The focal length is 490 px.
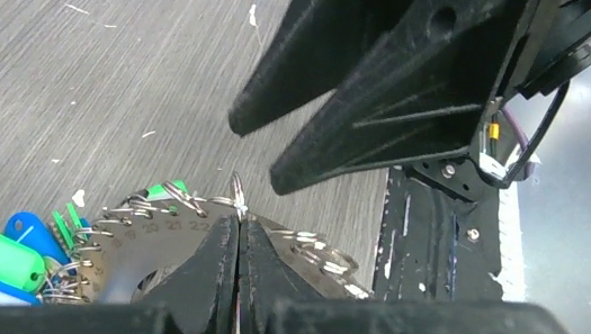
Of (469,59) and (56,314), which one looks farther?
(469,59)

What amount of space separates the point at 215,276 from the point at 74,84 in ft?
0.83

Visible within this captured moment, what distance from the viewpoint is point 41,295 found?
0.22 meters

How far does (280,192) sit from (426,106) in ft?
0.20

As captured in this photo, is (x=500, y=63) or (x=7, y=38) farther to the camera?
(x=7, y=38)

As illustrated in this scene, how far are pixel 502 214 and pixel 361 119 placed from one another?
30.2 centimetres

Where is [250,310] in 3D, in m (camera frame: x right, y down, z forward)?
(-0.007, 0.023, 0.078)

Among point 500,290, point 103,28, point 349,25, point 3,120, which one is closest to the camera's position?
point 349,25

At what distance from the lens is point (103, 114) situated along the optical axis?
30.0cm

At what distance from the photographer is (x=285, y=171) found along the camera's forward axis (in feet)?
0.58

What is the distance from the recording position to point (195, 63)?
361 mm

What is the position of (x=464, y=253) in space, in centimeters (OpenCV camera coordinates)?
(12.6, 6.5, 38.0)

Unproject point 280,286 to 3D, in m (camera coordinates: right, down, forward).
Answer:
(-0.003, 0.022, 0.091)

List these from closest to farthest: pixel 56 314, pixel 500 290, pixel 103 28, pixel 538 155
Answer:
1. pixel 56 314
2. pixel 103 28
3. pixel 500 290
4. pixel 538 155

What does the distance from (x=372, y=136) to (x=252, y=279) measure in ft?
0.33

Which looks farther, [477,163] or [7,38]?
[477,163]

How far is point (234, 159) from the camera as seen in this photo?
33.0 cm

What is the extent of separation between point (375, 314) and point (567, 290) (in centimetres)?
44.4

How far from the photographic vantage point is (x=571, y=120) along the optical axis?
0.58 meters

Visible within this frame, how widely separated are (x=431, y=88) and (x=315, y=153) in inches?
1.93

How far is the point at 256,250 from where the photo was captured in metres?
0.11

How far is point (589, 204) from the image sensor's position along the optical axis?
1.634 feet

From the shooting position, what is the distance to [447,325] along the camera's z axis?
0.114 feet
